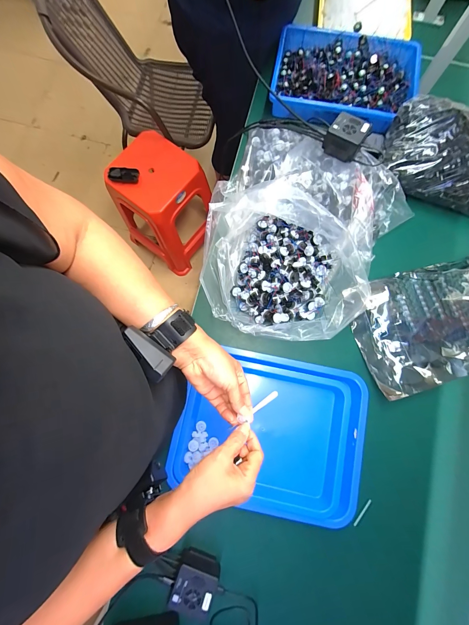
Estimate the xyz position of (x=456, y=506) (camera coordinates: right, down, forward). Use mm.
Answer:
(494, 432, 560)

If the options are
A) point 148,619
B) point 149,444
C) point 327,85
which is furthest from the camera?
point 327,85

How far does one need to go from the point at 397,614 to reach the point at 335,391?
16.52 inches

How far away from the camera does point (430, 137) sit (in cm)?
57.3

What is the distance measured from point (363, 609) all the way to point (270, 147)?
0.993 meters

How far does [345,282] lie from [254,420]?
0.371 meters

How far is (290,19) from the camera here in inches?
26.36

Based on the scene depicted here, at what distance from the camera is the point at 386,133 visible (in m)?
0.640

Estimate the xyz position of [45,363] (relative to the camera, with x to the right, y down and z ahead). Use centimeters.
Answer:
(-12.8, 3.4, 17.1)

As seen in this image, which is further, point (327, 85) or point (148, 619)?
point (327, 85)

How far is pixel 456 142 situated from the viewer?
21.96 inches

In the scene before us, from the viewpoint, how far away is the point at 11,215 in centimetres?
17.9

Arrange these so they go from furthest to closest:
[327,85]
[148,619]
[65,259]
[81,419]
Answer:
[327,85] > [148,619] > [65,259] > [81,419]

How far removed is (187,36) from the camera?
0.691m

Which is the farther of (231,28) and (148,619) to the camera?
(231,28)

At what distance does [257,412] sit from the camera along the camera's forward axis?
0.543 meters

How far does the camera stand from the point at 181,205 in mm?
1006

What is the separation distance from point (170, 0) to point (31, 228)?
3.082 feet

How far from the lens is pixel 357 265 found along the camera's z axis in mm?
550

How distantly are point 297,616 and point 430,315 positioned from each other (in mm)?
676

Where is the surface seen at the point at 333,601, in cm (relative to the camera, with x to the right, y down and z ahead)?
(19.8, 57.8, 50.3)

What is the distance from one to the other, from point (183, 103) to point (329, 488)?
62.38 inches

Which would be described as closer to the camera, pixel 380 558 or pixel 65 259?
pixel 65 259
